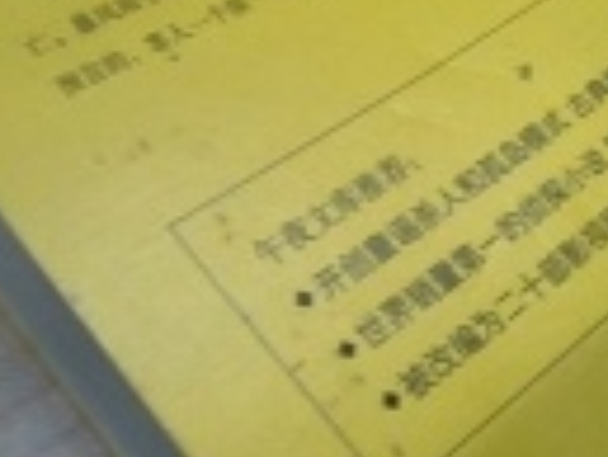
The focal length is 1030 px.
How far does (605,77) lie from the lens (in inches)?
4.88

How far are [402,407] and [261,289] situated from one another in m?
0.017

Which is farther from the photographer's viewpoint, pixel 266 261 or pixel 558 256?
pixel 558 256

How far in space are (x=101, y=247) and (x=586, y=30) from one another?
0.068 meters

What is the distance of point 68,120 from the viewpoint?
0.098 meters

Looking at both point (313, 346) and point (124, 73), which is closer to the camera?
point (313, 346)

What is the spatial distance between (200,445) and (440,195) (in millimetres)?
38

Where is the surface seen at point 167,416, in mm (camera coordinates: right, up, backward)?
(-12, -17, -91)

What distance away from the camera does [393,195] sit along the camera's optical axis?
109 millimetres

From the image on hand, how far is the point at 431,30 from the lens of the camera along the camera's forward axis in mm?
121

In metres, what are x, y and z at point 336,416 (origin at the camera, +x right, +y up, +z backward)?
(0.003, -0.017, -0.092)

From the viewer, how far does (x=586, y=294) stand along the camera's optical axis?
0.108 m

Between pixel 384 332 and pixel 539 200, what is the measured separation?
3.3 cm

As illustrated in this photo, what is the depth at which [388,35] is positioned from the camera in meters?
0.120

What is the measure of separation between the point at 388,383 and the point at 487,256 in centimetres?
2.5

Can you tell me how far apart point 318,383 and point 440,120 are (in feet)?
0.130

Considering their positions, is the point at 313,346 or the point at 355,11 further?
the point at 355,11

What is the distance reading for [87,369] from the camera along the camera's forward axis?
101 millimetres

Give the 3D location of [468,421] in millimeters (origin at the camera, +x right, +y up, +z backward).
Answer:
(15, -17, -92)

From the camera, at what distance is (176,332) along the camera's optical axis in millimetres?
95

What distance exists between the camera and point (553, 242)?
0.363 ft
